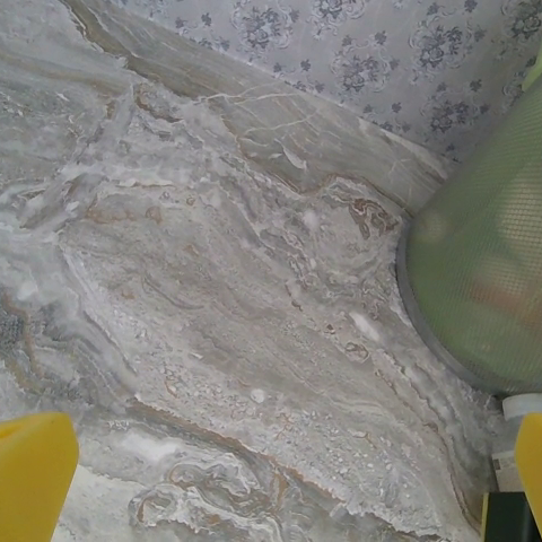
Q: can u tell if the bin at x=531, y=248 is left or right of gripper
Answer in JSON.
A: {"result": "right"}
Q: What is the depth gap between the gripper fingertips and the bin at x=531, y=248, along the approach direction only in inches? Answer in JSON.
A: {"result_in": 7.6}
